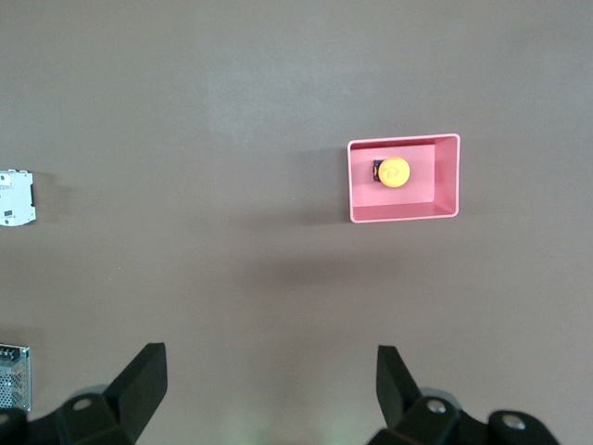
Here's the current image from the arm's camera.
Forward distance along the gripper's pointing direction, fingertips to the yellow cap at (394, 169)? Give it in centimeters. Approximately 30.2 centimeters.
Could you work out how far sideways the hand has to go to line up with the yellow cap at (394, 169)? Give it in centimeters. 13.5 centimeters right.
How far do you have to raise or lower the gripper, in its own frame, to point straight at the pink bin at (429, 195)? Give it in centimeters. It's 5.9 centimeters up.
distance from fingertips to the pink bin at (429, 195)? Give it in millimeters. I'd put it at 444 millimeters.
